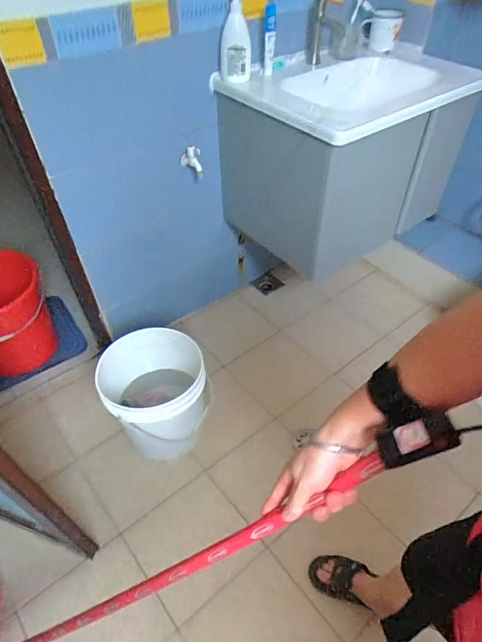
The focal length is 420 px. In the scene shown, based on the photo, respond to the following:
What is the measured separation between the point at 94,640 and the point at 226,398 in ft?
2.551

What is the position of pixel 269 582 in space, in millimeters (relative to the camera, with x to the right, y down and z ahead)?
(76, 694, 1087)

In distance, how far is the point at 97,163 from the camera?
4.998 feet

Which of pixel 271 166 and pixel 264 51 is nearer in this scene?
pixel 264 51

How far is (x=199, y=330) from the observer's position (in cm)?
177.3

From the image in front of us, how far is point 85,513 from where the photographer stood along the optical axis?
4.073 ft

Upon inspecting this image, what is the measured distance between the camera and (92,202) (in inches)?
68.76

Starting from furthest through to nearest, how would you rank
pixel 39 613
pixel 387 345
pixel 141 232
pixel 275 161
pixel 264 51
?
pixel 141 232, pixel 387 345, pixel 275 161, pixel 264 51, pixel 39 613

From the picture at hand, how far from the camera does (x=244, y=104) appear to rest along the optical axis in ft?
4.037

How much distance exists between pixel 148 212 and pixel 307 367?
91.6cm

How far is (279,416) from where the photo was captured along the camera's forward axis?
150.2 cm

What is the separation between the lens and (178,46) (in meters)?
1.155

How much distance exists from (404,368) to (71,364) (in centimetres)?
147.1

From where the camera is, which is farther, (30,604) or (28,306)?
(28,306)

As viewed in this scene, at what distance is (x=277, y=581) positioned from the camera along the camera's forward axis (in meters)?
1.088

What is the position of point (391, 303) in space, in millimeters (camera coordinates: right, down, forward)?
(697, -78, 1938)

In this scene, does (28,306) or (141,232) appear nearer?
(28,306)

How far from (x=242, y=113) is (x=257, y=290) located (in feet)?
2.860

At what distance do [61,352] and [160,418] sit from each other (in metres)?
0.653

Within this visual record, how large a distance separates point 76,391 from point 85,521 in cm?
55.4

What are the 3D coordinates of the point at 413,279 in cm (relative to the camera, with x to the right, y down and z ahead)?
(79.2, -18.5, 191.6)

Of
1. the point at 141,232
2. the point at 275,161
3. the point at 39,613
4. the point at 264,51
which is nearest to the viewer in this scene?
the point at 39,613

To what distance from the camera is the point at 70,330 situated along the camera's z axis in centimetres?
160.6
